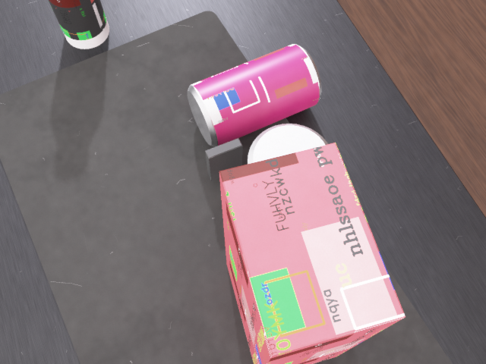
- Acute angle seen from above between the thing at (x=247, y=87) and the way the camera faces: 63°
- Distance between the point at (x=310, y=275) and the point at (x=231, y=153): 8.9 inches
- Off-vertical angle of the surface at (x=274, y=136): 90°
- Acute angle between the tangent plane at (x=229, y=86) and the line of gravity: 89°
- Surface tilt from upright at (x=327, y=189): 90°
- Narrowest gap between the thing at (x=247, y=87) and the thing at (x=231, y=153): 0.5 inches
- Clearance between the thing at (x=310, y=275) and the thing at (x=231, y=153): 3.4 inches
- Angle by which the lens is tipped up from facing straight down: 25°
